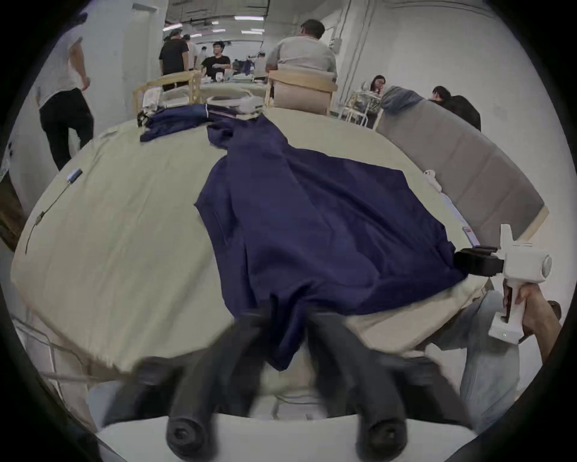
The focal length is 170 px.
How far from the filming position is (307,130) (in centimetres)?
61.6

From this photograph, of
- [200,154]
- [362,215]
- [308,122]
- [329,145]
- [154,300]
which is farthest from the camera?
[308,122]

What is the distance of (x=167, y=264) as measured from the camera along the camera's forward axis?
0.631ft

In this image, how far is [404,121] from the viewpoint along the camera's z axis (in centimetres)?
74.1

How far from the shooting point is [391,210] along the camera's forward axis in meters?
0.332

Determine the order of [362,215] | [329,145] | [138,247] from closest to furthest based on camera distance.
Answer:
[138,247], [362,215], [329,145]

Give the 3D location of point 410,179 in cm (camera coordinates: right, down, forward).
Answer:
(48.8, -21.0, 55.5)

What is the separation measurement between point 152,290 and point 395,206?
0.466m

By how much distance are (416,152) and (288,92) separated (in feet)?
3.011

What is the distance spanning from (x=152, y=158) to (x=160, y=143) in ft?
0.362

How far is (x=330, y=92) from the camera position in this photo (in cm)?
94.8

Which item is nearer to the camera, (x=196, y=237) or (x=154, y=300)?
(x=154, y=300)

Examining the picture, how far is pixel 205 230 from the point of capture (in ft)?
0.789

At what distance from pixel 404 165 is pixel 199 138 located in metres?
0.859

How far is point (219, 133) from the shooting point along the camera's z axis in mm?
414

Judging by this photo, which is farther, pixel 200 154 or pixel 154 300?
pixel 200 154

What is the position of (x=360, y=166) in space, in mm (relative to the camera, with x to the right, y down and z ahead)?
(200, -182, 427)

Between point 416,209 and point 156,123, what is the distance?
90.3cm

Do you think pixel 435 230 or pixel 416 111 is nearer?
pixel 435 230

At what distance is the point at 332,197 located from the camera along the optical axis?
0.303m

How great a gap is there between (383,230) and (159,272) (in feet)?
1.239

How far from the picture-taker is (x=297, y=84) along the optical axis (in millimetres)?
870

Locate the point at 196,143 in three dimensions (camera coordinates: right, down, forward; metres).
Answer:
(-0.271, -0.257, 0.411)
